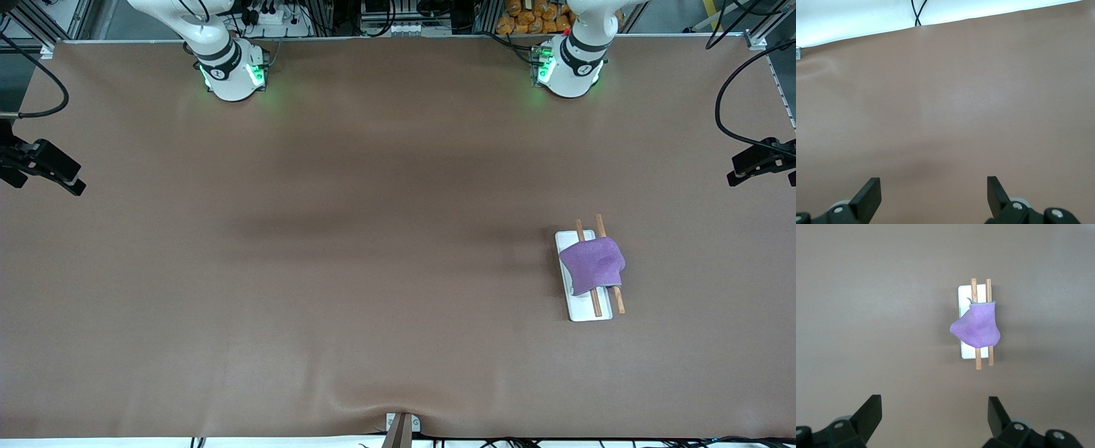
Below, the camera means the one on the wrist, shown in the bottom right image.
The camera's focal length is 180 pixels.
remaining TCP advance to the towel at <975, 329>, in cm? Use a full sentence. In the gripper's forward direction, the gap from the tips to the towel at <975, 329> measures 30.8 centimetres.
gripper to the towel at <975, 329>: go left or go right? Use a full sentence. The towel at <975, 329> lies to the gripper's right.
